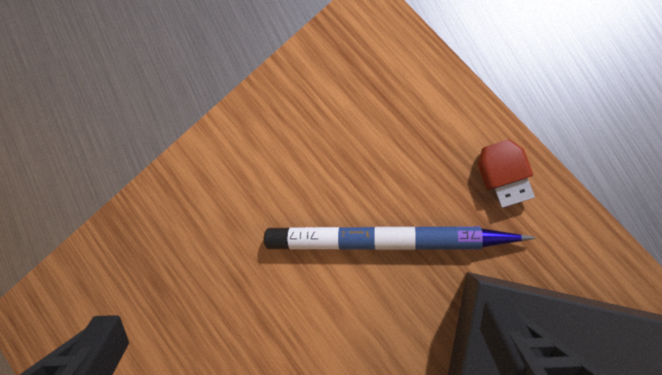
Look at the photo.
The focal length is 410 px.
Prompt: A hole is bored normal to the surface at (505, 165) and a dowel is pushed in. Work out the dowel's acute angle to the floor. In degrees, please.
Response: 90

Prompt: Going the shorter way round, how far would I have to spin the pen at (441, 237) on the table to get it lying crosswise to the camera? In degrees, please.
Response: 1

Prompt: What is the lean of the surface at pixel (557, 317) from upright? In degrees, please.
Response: 90

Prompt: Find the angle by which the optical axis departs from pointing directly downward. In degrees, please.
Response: 11

